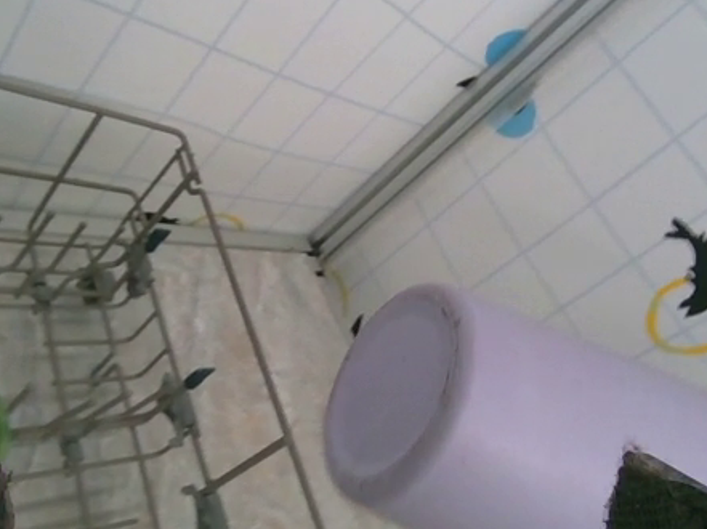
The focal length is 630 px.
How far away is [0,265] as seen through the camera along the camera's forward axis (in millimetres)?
452

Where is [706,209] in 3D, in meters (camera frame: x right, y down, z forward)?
(0.301, -0.047, 0.560)

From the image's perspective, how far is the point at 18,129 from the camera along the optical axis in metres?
0.45

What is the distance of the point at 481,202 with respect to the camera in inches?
27.20

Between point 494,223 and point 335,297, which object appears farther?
point 335,297

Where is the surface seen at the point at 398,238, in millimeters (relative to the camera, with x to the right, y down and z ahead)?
(52, -31, 756)

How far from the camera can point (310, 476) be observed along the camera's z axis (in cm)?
54.8

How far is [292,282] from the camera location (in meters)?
0.69

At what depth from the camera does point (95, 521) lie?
394mm

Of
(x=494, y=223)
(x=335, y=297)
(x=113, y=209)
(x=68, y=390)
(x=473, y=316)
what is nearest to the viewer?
(x=473, y=316)

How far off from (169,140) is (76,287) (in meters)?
0.15

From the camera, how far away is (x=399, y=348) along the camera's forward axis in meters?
0.17

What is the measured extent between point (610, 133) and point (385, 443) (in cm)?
54.0

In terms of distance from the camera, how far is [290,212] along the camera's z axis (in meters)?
0.74

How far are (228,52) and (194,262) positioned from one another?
210mm

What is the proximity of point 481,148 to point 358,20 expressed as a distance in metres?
0.23

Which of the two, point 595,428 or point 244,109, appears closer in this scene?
point 595,428

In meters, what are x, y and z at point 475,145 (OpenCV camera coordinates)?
(0.131, -0.129, 0.697)

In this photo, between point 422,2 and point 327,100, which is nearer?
point 422,2

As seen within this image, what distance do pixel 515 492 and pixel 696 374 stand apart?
493 millimetres

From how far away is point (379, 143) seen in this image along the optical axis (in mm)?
695

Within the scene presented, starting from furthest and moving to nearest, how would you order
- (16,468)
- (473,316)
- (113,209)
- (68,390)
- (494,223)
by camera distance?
(494,223) > (113,209) > (68,390) > (16,468) > (473,316)

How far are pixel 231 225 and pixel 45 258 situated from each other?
0.25m
